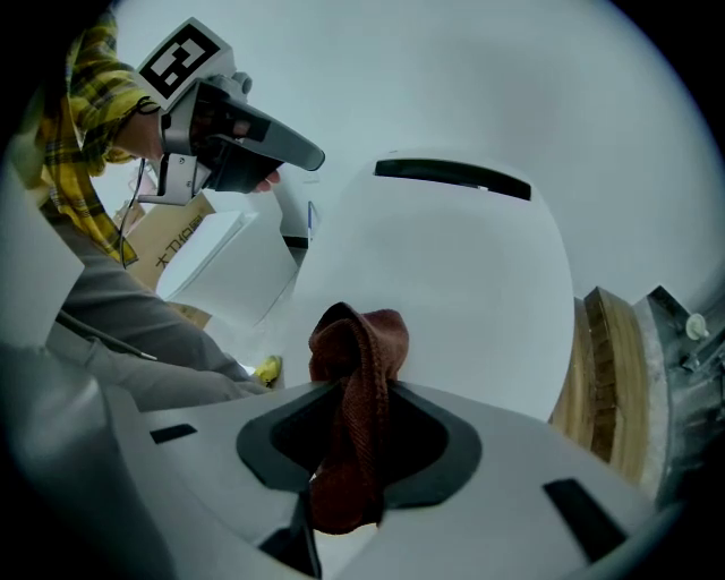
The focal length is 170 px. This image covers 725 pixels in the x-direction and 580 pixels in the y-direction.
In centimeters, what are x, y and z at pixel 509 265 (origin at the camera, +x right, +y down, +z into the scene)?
(18.0, -3.4, 17.2)

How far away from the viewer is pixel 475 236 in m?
0.20

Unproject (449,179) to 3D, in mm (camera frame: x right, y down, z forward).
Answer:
(149, -197, 246)

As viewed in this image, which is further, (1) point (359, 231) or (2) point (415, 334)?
(1) point (359, 231)

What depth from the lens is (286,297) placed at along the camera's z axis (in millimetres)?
835

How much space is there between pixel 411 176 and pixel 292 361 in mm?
346

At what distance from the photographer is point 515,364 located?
12.7cm

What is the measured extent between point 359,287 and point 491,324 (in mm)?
149

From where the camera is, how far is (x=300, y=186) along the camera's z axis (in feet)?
2.14

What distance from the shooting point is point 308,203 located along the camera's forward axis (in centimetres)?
71.9

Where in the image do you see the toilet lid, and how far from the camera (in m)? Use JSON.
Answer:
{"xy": [453, 272], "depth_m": 0.183}

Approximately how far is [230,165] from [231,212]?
59.5cm

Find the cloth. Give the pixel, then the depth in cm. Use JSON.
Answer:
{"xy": [360, 351], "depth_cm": 9.9}

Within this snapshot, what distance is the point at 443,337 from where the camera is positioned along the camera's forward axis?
0.16 metres

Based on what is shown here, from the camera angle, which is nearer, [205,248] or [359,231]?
[359,231]

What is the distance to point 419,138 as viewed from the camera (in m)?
0.37

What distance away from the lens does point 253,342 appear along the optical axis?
0.74m

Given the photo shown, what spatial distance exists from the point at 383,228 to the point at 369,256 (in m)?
0.05

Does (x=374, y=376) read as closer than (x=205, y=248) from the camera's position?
Yes
